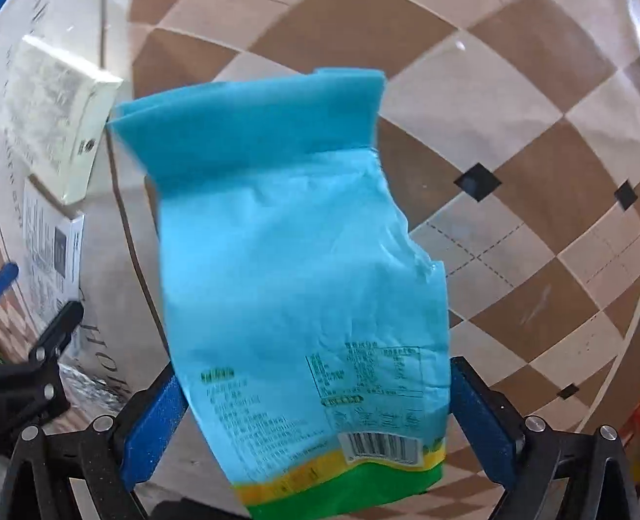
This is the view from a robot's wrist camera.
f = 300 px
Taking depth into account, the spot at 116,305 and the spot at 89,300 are 4.0 centimetres apart.
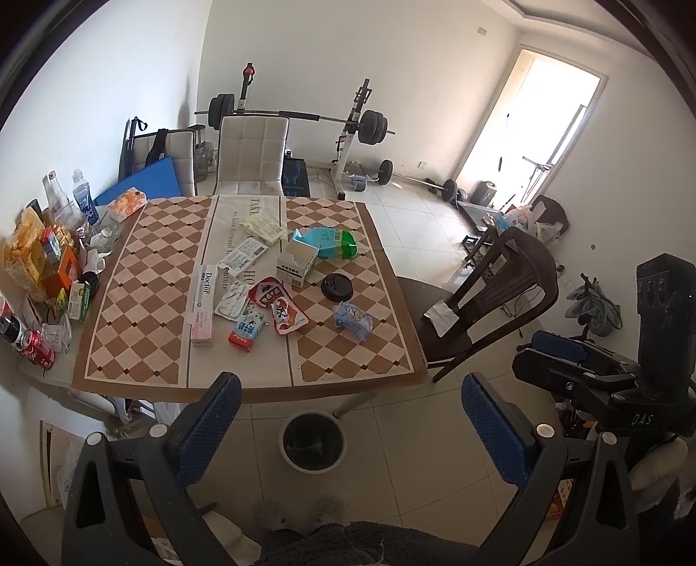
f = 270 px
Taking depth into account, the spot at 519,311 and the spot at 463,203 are 149.8 centimetres apart.
